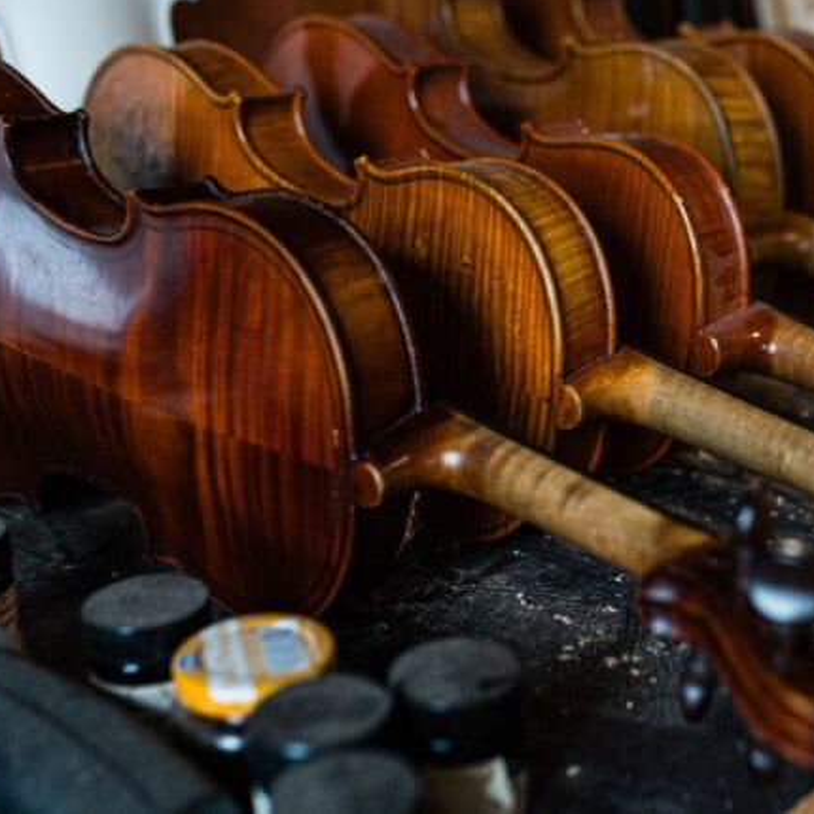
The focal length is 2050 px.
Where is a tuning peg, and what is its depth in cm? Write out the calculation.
Position in the image: (788, 585)
Edges: (786, 538), (790, 627)
Apparent size = √((790 - 786)² + (627 - 538)²) = 89 px
True size ≈ 2.9 cm
Depth = focal length · true size / apparent size = 2050 · 2.9 / 89 = 66.8 cm
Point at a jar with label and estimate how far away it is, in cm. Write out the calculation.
Position in the image: (241, 682)
Edges: (186, 744), (298, 616)
Apparent size = √((298 - 186)² + (744 - 616)²) = 170 px
True size ≈ 5.7 cm
Depth = focal length · true size / apparent size = 2050 · 5.7 / 170 = 68.7 cm
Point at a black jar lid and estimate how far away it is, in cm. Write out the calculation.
Position in the image: (317, 722)
Edges: (248, 748), (389, 695)
Apparent size = √((389 - 248)² + (748 - 695)²) = 151 px
True size ≈ 4.8 cm
Depth = focal length · true size / apparent size = 2050 · 4.8 / 151 = 65.2 cm
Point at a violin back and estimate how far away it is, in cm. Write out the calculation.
Position in the image: (404, 235)
Edges: (123, 50), (601, 424)
Apparent size = √((601 - 123)² + (424 - 50)²) = 607 px
True size ≈ 25.9 cm
Depth = focal length · true size / apparent size = 2050 · 25.9 / 607 = 87.5 cm
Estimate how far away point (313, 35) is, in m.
1.089
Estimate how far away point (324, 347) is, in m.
0.764
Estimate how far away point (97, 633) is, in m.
0.712
